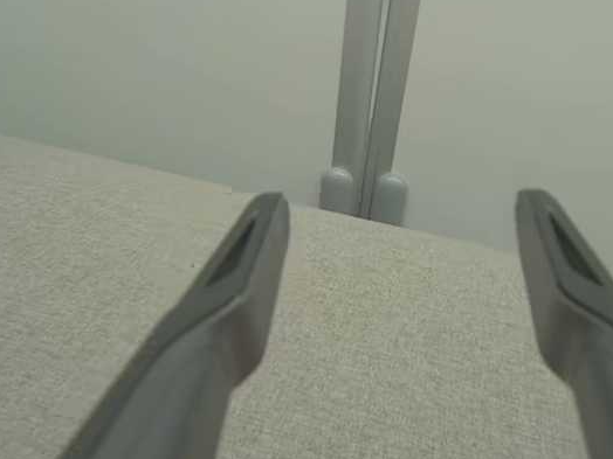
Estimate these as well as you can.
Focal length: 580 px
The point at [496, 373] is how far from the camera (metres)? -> about 0.261 meters
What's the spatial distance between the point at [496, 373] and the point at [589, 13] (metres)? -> about 0.375 meters
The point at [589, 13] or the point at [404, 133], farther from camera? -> the point at [404, 133]
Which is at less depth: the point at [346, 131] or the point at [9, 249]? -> the point at [9, 249]
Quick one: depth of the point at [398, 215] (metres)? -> about 0.655 meters
